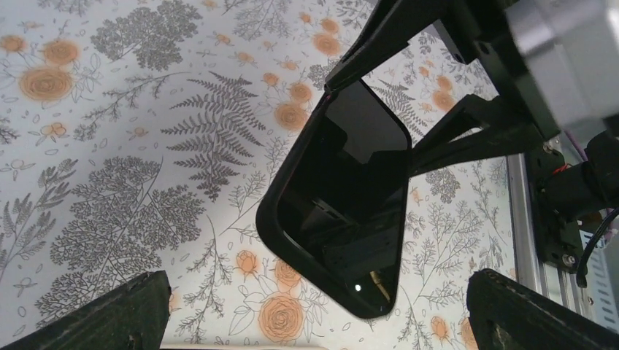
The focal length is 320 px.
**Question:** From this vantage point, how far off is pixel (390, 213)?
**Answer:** 16.4 cm

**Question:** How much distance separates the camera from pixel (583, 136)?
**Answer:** 53.6 cm

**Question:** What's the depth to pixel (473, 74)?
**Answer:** 53.8 cm

